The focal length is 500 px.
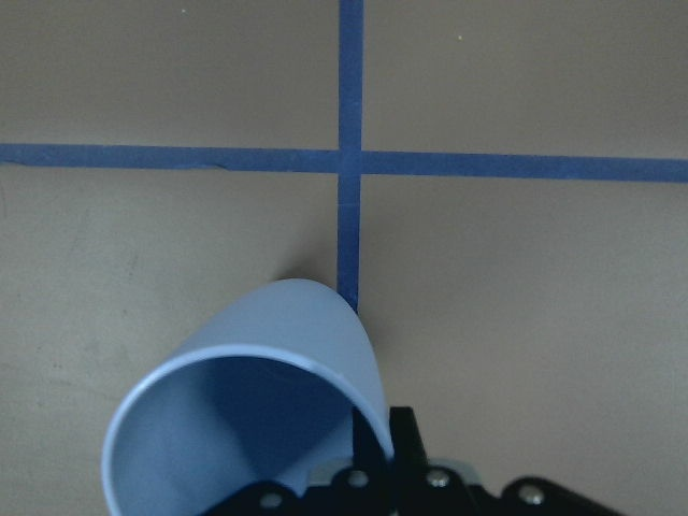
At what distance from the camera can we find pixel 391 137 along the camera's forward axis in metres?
0.208

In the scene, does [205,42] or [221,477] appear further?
[205,42]

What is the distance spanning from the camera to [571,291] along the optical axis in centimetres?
22.2

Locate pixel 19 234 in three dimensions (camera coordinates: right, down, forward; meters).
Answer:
(-0.148, -0.011, 0.226)

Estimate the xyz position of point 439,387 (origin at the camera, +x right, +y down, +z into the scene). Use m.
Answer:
(0.044, 0.060, 0.236)

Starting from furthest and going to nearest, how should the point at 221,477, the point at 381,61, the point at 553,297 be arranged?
the point at 553,297 → the point at 381,61 → the point at 221,477

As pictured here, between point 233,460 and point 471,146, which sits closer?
point 233,460

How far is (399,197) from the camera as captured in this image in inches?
8.44

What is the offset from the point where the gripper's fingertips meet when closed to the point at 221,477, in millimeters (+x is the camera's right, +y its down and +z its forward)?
(-55, 19, 14)

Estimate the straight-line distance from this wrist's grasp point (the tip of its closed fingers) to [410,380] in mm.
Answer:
77

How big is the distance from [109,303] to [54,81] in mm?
99

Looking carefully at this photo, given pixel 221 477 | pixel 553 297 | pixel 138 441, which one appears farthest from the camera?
pixel 553 297

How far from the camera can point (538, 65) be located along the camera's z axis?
0.653 ft

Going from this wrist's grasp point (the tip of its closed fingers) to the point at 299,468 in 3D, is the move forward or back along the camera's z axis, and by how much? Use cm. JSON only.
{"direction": "forward", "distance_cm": 2.5}

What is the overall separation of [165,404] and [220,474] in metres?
0.034

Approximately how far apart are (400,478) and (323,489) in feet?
0.060

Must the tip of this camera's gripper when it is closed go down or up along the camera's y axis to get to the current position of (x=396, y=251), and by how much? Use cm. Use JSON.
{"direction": "up", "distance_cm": 6.2}

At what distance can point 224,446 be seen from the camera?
7.25 inches

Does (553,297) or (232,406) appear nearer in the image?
(232,406)

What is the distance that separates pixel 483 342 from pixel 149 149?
6.71 inches

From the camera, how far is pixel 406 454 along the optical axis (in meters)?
0.127

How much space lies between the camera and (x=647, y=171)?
0.681 feet

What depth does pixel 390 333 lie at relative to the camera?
23.0 cm

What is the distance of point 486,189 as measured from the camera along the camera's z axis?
0.212 m

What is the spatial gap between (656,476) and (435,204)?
17.5cm

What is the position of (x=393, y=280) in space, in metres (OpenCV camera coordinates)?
(0.022, 0.009, 0.224)

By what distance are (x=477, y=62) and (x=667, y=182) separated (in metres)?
0.094
